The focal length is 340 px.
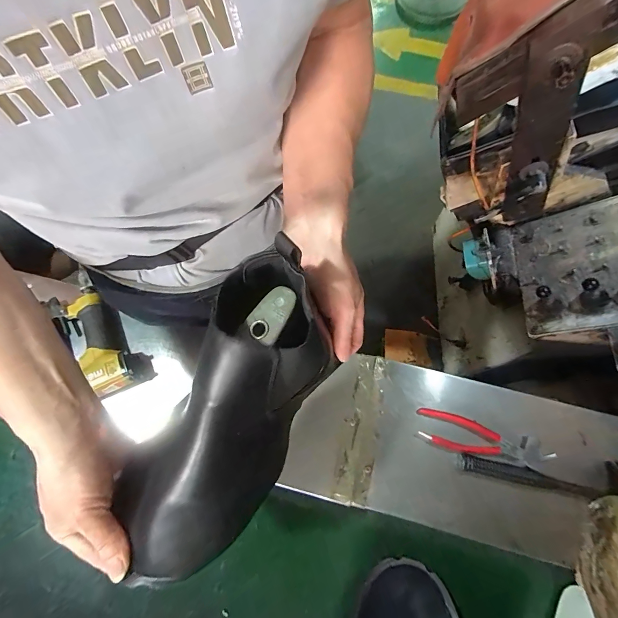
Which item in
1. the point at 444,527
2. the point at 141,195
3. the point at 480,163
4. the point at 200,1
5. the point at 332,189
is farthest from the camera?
the point at 480,163

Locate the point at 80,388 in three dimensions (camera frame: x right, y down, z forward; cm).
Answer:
(-20.8, 7.2, 30.8)

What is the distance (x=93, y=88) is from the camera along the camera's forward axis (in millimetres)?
185

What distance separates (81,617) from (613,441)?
2.670 feet

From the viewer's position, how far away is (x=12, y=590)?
48.6 cm

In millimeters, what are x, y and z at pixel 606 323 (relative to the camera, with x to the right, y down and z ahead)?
(501, 24, 571)

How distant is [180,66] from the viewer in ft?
0.65

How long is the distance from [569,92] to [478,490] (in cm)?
54.3

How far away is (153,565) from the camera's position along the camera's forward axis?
0.28 meters

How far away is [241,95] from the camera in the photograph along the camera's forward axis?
22.5 centimetres

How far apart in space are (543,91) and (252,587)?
0.76 meters

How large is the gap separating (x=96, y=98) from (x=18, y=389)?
235 millimetres

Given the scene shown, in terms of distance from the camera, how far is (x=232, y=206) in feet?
1.03

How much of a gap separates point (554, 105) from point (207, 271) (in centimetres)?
49.9

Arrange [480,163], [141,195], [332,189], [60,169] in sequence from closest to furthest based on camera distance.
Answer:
[60,169]
[141,195]
[332,189]
[480,163]

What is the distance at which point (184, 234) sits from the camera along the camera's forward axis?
1.003 ft

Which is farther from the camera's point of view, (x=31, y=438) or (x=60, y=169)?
(x=31, y=438)

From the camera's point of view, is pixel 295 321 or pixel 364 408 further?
pixel 364 408

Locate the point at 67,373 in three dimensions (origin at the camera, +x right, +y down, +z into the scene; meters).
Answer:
(-0.219, 0.058, 0.308)

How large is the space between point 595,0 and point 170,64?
1.471 feet

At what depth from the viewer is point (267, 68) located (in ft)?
0.72

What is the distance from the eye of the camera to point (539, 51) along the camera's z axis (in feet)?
1.30

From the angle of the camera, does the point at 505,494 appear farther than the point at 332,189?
Yes
